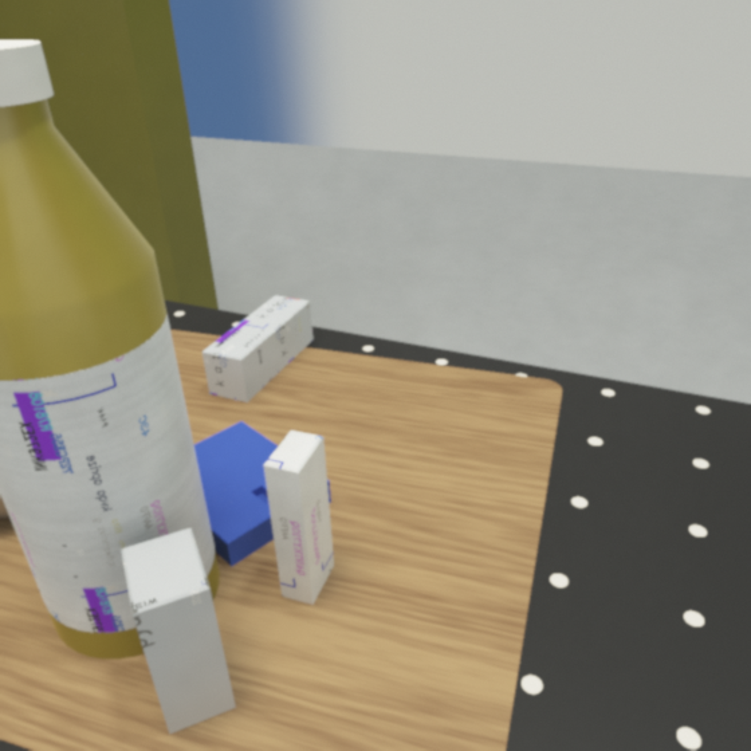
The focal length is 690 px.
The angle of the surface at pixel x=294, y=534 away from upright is 0 degrees.
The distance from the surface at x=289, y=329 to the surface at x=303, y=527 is 201 mm.
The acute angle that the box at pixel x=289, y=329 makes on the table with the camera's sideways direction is 67 degrees.
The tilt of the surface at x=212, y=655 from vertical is 0 degrees.
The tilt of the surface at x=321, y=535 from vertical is 0 degrees.
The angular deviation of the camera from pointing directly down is 59 degrees.
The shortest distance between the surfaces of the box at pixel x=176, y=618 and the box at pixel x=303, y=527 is 31 mm.
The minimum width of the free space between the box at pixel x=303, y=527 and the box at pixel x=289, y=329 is 131 mm.
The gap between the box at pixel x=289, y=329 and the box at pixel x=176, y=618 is 167 mm.
